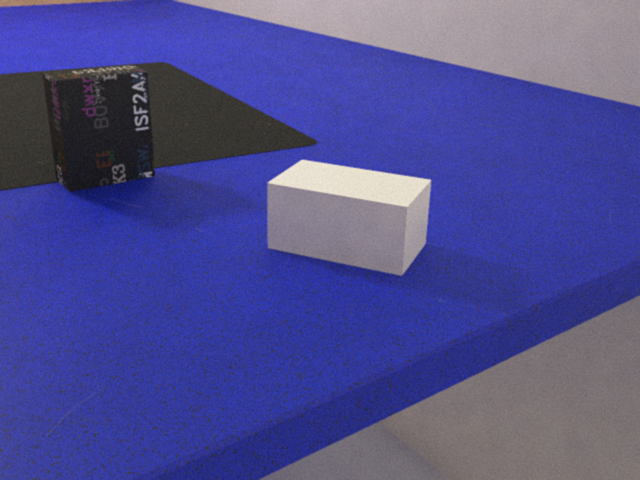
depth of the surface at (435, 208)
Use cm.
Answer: 53.0
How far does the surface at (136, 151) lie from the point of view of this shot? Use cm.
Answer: 55.9
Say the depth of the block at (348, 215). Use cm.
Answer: 43.0
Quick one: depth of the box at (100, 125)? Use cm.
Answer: 53.6
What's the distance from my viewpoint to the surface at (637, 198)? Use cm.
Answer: 55.9
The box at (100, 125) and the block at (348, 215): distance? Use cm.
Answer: 21.8
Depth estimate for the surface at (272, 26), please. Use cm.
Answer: 134.1
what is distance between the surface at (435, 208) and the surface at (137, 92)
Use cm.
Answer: 23.6
